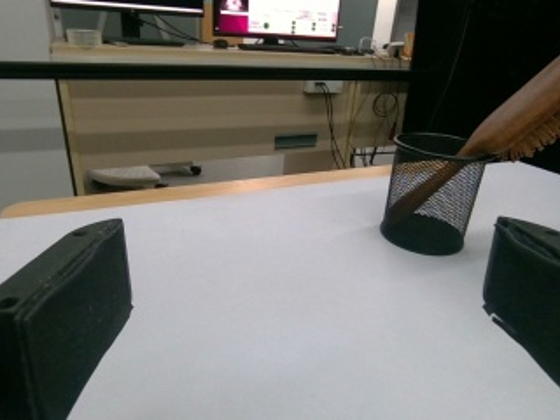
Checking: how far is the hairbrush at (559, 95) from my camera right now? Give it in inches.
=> 11.7 in
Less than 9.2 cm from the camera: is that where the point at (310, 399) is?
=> no
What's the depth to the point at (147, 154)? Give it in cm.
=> 143.8 cm
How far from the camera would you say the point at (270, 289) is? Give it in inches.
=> 11.8 in
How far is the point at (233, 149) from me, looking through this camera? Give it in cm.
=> 158.4 cm
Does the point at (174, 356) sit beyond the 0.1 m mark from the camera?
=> yes
